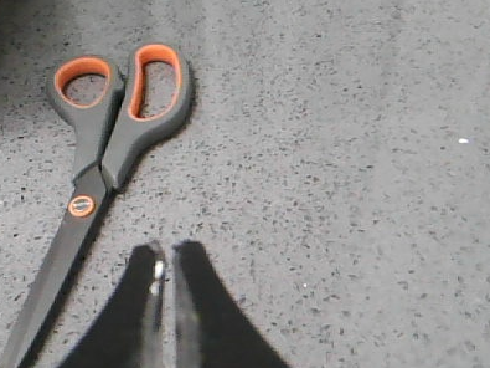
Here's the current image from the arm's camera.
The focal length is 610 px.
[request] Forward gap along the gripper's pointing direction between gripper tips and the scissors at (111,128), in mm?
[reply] 180 millimetres
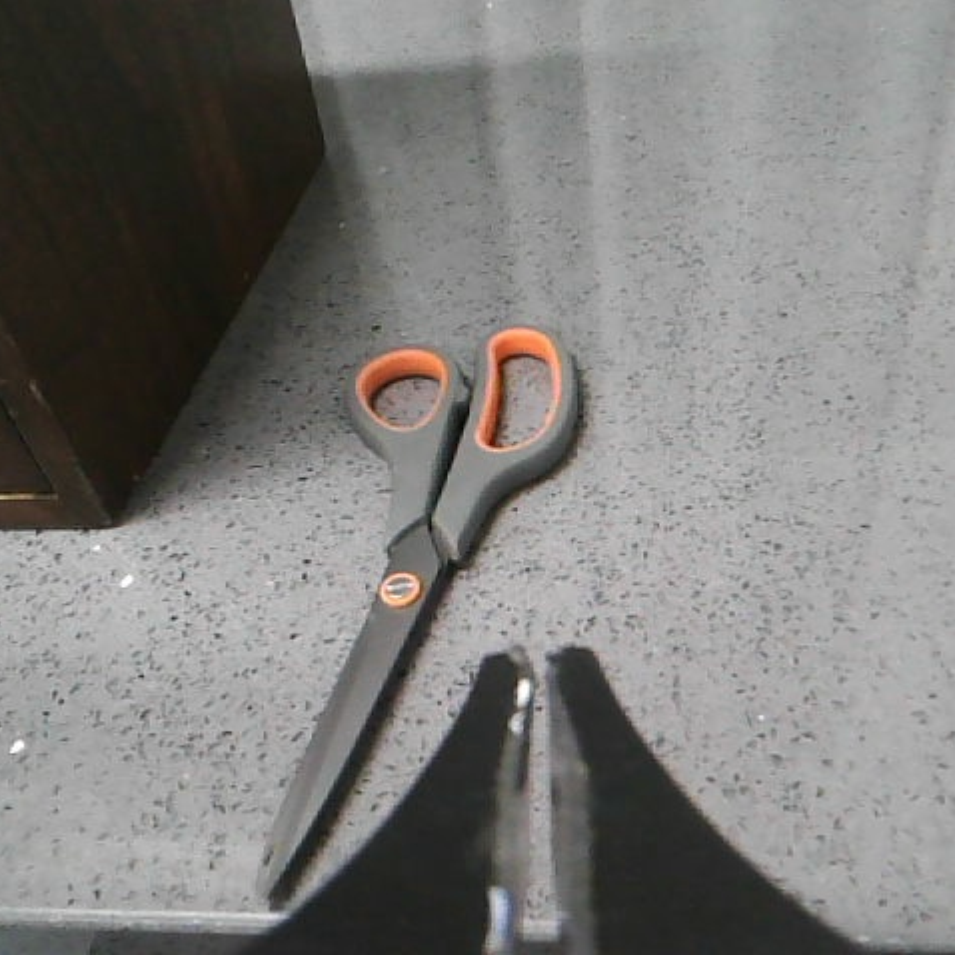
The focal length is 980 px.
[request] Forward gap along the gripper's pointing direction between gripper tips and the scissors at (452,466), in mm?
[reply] 179 millimetres
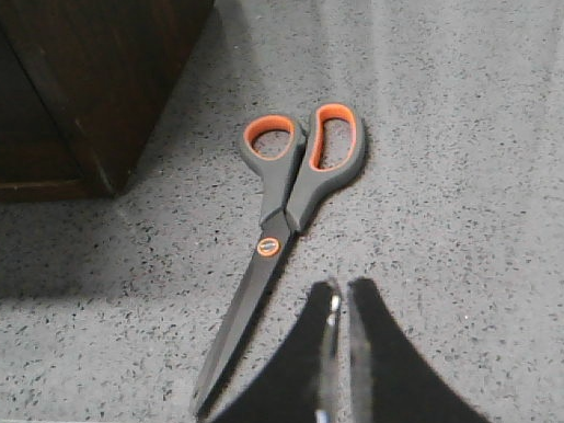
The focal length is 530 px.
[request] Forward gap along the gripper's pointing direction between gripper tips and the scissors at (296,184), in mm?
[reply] 170 millimetres
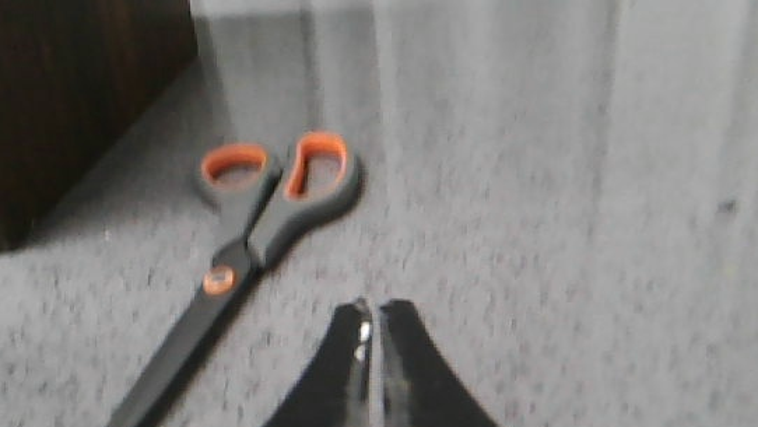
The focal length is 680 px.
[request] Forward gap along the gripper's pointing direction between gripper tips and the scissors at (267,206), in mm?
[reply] 163 millimetres
